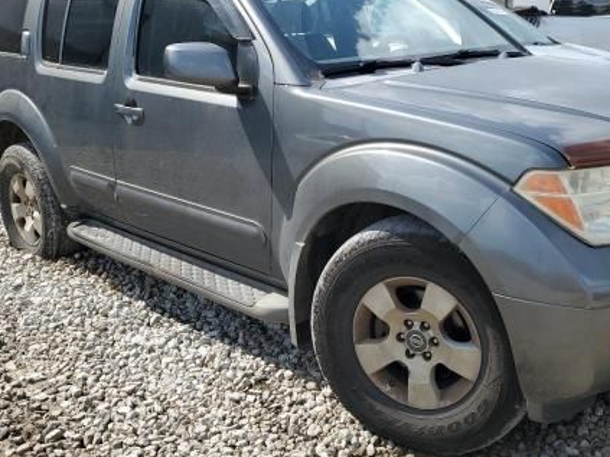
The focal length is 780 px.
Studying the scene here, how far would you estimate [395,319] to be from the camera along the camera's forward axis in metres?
2.80

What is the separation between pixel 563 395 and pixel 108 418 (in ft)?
6.09

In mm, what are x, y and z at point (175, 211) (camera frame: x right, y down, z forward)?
(-617, -84, 3777)

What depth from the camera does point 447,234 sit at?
2522 mm

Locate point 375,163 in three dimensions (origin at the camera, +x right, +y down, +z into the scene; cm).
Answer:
(25, -23, 275)

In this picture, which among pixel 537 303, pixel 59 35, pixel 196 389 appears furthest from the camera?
pixel 59 35

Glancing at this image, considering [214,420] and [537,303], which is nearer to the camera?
[537,303]

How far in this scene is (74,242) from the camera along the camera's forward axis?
5106 mm

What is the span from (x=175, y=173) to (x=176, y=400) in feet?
3.40

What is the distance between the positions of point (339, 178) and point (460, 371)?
2.68 ft

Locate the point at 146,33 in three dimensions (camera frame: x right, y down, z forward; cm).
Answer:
(-79, -97, 392)

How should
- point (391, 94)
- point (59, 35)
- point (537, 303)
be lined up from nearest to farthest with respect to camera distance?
point (537, 303) < point (391, 94) < point (59, 35)

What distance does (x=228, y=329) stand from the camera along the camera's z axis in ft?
13.4

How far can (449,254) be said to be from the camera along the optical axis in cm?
260

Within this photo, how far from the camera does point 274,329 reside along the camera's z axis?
4059mm

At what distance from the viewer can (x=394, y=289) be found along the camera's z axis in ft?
9.20

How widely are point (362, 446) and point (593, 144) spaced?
142 centimetres

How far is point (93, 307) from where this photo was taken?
4.47 m

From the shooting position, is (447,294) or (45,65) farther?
(45,65)

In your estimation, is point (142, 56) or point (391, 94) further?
point (142, 56)

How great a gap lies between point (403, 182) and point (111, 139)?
200 cm

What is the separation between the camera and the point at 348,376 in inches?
118

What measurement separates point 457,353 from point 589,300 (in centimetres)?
53
